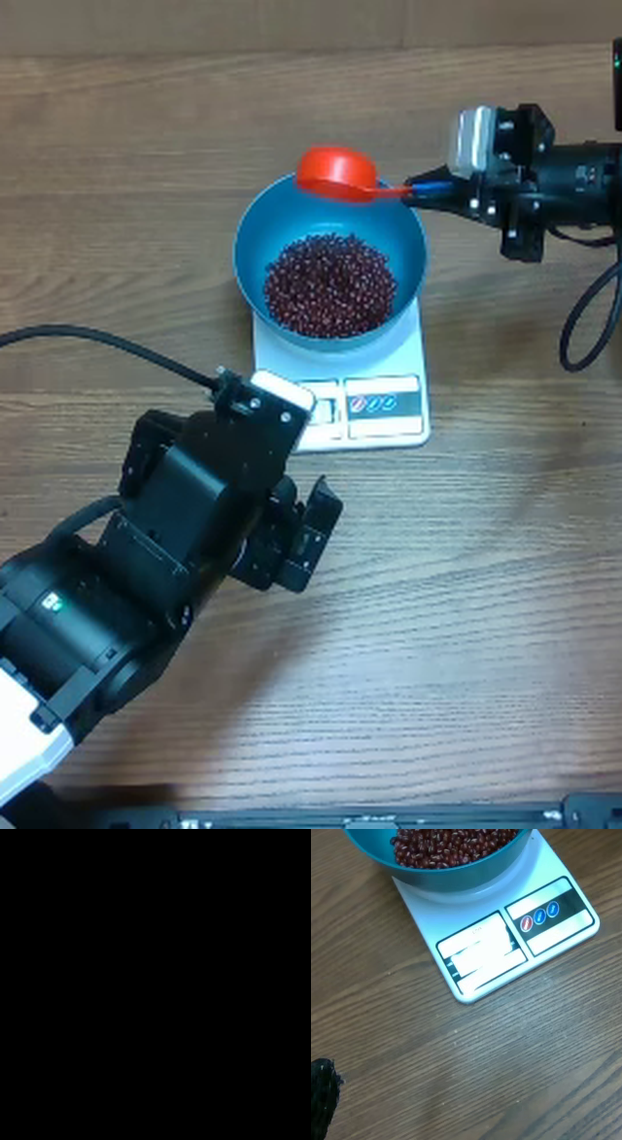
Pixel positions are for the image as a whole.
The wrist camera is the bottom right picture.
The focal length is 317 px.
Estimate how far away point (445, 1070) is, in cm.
27.8
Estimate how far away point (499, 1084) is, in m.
0.27
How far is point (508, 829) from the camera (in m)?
0.29
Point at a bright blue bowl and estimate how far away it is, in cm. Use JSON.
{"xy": [443, 834], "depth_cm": 29.2}
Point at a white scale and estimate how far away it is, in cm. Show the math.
Pixel: (506, 936)
Edge pixels: (428, 943), (567, 870)
Apparent size = √((567 − 428)² + (943 − 870)²) = 157 px
True size ≈ 15.0 cm
Distance = focal length × true size / apparent size = 317 × 15.0 / 157 = 30.3 cm
